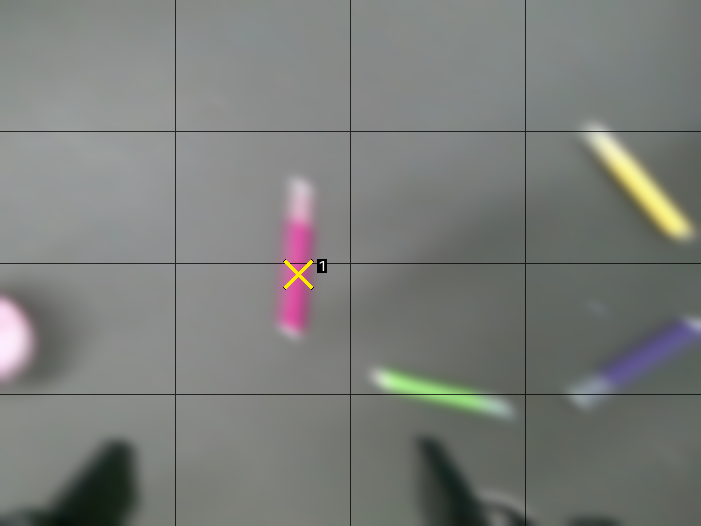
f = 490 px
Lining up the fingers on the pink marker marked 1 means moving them 0.2 centimetres to the right and 5.1 centimetres up.
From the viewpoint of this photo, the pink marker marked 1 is 41.7 centimetres away.
